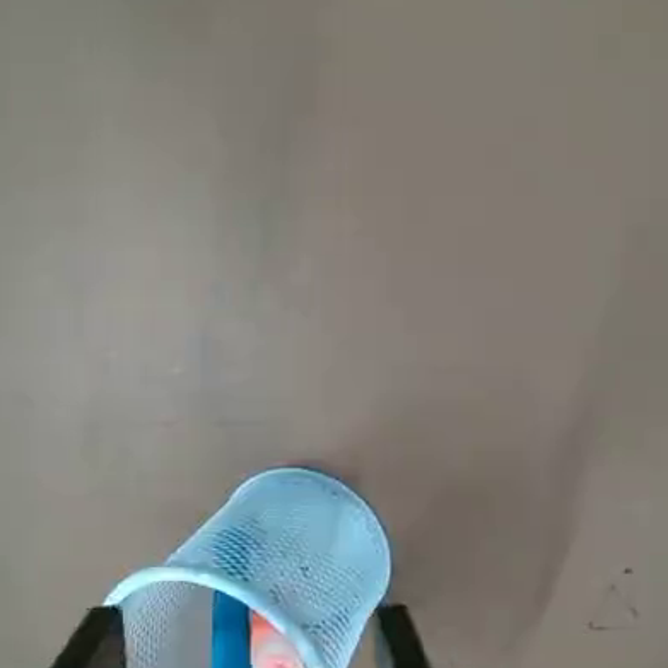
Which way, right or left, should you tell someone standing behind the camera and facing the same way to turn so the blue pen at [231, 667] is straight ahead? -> left
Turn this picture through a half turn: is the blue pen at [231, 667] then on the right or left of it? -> right
